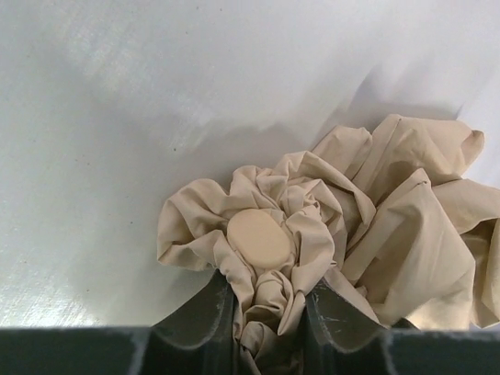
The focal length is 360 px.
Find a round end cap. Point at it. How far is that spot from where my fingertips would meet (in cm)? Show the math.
Where the fingertips would meet: at (270, 261), depth ≈ 14.9 cm
Round end cap: at (260, 239), depth ≈ 11.8 cm
Ahead = object depth - fingertip depth = 11.8 - 14.9 = -3.1 cm
Right of the fingertips ≈ -0.3 cm
Down from the fingertips ≈ -1.1 cm
Distance = sqrt(ahead^2 + right^2 + down^2) = sqrt((-3.1)^2 + (-0.3)^2 + (-1.1)^2) = 3.3 cm
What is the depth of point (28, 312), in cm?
10.5
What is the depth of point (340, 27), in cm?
13.1
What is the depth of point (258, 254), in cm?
11.5
